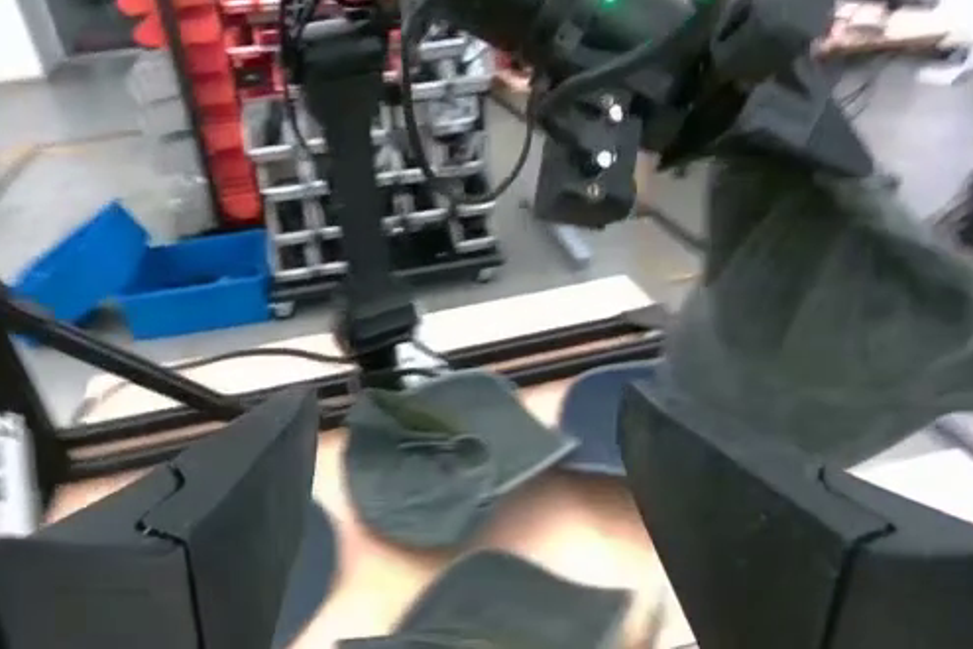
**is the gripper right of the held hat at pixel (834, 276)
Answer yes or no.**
No.

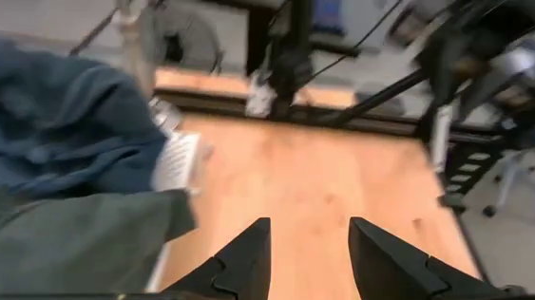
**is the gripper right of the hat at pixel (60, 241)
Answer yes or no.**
Yes.

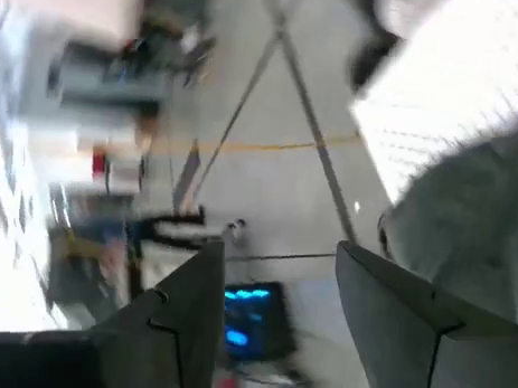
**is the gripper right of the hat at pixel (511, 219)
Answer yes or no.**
No.

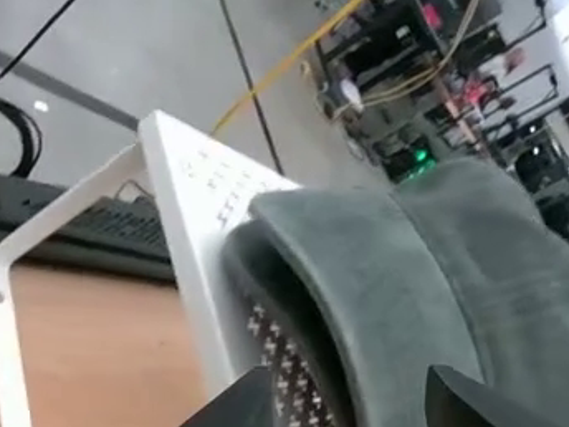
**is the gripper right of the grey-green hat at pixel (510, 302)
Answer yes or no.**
No.

